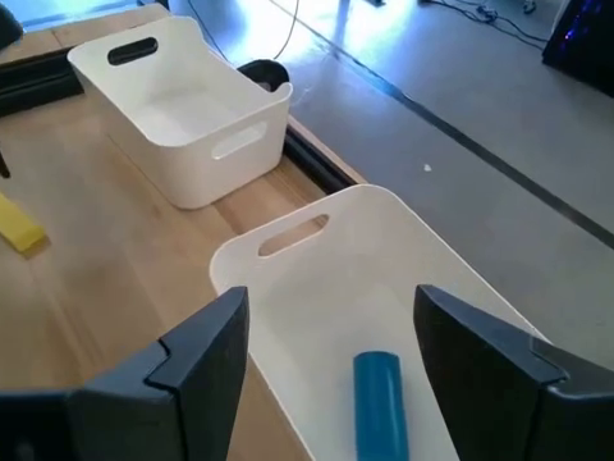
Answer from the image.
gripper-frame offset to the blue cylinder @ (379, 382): right: 4.1 cm; down: 12.5 cm; forward: 11.6 cm
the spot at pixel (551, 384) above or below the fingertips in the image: below
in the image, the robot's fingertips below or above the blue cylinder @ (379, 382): above
